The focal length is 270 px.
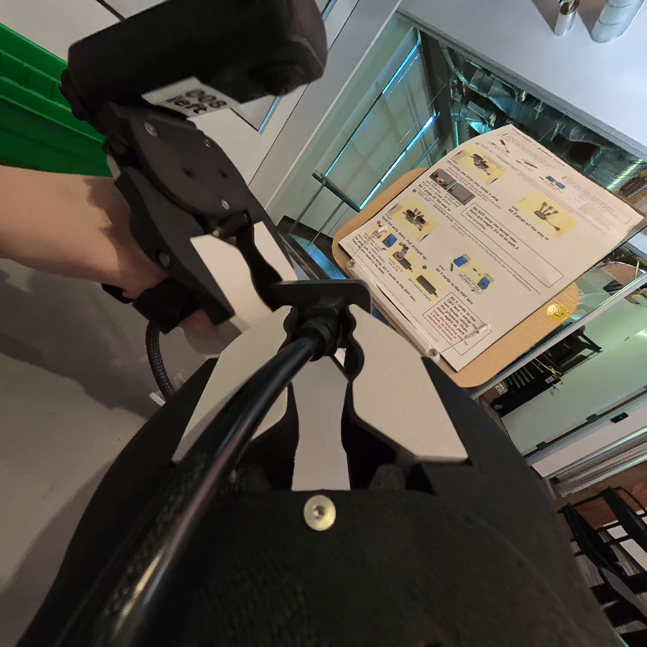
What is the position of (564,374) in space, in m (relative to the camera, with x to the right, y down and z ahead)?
(3.449, 0.734, 3.877)

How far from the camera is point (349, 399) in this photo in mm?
78

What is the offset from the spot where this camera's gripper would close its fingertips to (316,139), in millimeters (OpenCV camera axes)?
(-84, -2147, 3034)

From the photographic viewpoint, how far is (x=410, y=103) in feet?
13.723

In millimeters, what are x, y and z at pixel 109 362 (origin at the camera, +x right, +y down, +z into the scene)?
(-180, 33, 228)

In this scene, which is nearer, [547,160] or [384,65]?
[547,160]

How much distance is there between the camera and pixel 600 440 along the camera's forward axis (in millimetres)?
3024

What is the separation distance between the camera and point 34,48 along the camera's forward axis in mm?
327

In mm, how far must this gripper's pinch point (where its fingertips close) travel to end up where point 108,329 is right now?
220

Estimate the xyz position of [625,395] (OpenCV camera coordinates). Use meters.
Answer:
(3.374, 0.800, 3.032)

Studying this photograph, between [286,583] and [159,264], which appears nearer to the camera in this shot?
[286,583]

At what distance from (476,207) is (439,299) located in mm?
165

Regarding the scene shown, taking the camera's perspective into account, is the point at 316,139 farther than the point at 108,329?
Yes

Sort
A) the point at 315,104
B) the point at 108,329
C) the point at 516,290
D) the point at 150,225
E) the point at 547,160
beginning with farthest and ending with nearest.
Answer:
the point at 315,104 → the point at 547,160 → the point at 516,290 → the point at 108,329 → the point at 150,225

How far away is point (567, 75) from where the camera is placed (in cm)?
203.3

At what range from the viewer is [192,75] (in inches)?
4.33

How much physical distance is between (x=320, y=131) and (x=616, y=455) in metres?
5.149

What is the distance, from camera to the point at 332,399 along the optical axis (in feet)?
1.319

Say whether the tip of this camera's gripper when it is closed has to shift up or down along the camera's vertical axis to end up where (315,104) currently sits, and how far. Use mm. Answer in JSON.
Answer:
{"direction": "up", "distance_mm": 2340}

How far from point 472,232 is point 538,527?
18.38 inches

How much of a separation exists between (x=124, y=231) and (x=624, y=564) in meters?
5.359

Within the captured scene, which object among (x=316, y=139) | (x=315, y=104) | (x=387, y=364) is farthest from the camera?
(x=316, y=139)

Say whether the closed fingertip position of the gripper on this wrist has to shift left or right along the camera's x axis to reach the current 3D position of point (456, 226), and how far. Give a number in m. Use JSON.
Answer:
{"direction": "right", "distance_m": 0.217}

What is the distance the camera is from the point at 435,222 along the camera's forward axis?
450 mm

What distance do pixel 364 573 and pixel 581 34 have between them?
3452mm

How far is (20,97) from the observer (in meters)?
0.338

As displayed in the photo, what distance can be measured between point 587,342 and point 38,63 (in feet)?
17.140
